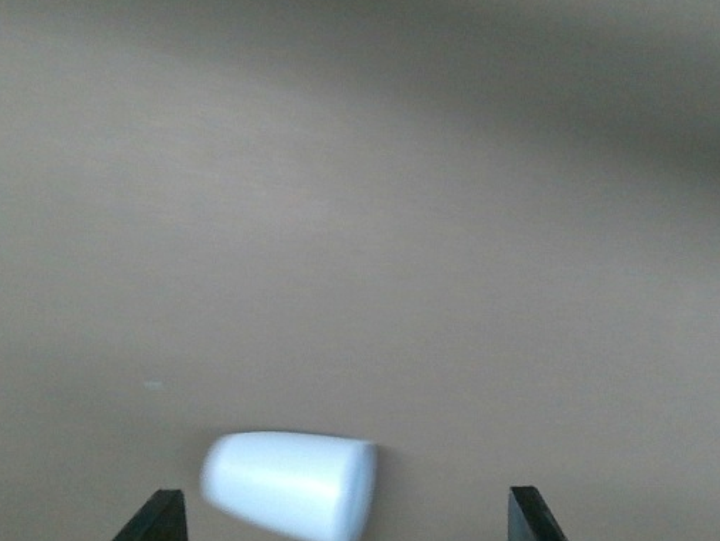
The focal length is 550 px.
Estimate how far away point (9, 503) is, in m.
0.48
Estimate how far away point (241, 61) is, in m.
0.45
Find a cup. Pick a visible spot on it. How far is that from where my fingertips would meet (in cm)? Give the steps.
Where the fingertips would meet: pixel (349, 523), depth ≈ 16.4 cm
Cup: pixel (292, 487), depth ≈ 39.4 cm
Forward = object depth - fingertip depth = 39.4 - 16.4 = 23.0 cm
Right of the fingertips ≈ -5.5 cm
Down from the fingertips ≈ 6.1 cm
Total distance = √(forward² + right² + down²) = √(23.0² + (-5.5)² + 6.1²) = 24.4 cm
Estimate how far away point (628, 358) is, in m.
0.42
